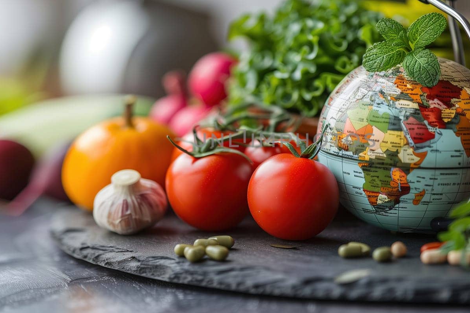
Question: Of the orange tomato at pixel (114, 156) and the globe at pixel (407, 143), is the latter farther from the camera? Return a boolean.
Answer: false

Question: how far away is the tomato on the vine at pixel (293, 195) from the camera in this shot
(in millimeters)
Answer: 607 millimeters

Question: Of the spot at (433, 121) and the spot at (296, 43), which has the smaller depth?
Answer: the spot at (433, 121)

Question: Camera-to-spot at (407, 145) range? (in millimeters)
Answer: 592 millimeters

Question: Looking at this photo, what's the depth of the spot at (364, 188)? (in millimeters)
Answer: 612 millimeters

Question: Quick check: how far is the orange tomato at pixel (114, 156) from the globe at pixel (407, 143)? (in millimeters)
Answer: 252 millimeters

